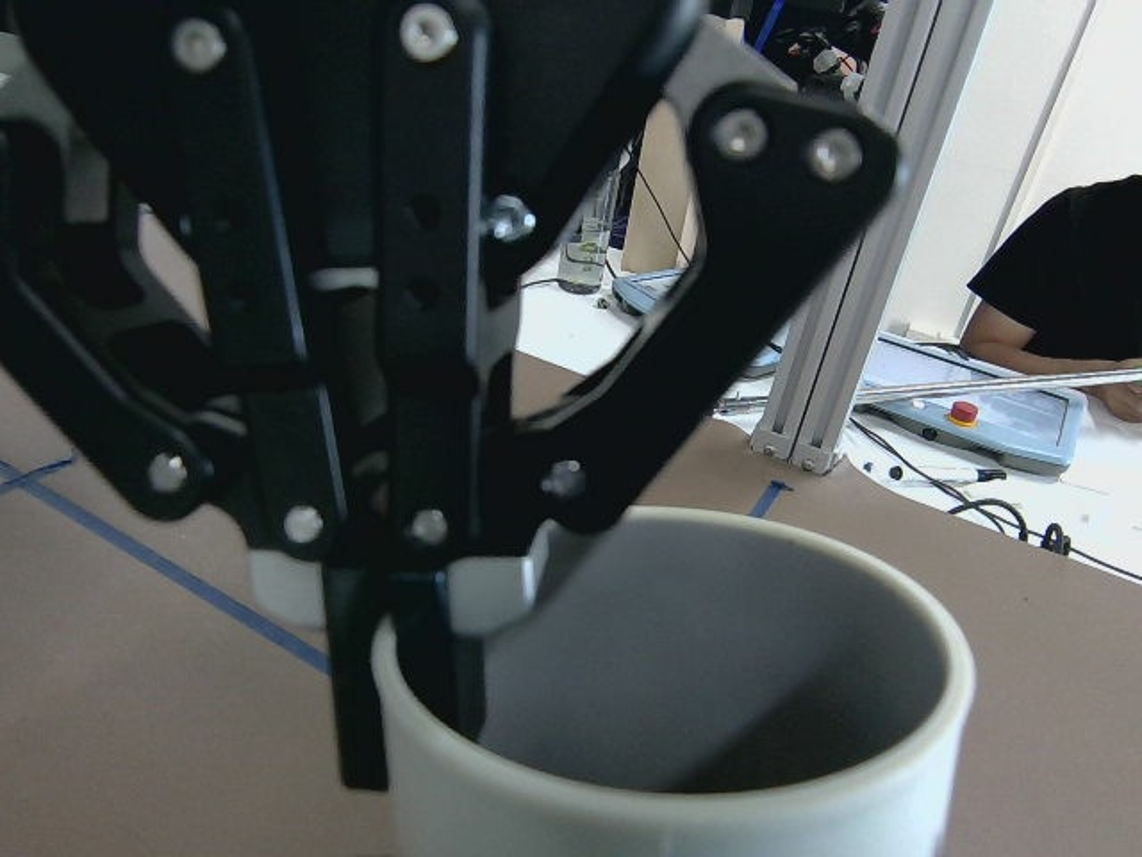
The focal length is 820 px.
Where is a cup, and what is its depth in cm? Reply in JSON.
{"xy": [719, 686], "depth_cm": 16.5}
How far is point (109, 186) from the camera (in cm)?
11.2
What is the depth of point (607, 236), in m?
1.22
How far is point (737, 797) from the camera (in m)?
0.09
